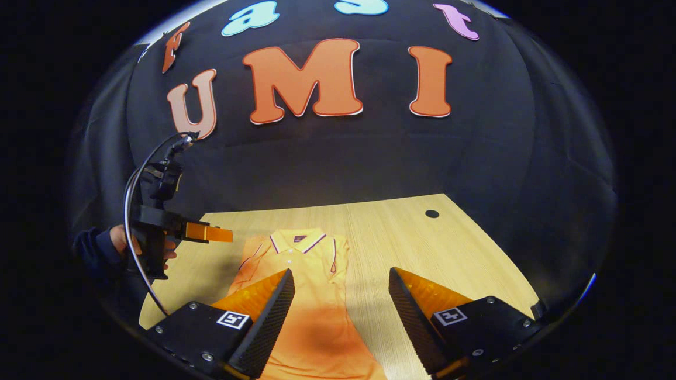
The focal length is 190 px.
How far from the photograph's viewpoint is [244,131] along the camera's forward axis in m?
0.536

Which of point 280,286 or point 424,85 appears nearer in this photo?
point 280,286

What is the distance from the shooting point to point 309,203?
721 millimetres

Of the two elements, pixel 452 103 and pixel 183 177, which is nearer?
pixel 452 103

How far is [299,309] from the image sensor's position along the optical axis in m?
0.309

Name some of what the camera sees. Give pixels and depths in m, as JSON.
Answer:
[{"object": "table", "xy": [428, 259], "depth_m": 0.416}]

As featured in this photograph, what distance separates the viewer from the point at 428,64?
0.419 meters

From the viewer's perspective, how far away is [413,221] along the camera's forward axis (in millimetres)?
584

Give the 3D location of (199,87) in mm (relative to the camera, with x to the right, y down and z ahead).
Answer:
(-479, -408, 416)

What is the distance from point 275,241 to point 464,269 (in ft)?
1.767

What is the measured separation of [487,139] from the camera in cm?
56.9

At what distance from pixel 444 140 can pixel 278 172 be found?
613mm

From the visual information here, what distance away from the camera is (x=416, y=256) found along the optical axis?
437mm

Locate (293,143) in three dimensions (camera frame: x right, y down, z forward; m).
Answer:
(-0.144, -0.171, 0.577)

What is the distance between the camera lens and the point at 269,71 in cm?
42.4

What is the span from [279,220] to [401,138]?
53.9 cm

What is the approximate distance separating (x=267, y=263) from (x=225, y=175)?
42.1 cm

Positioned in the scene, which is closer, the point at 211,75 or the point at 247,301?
the point at 247,301
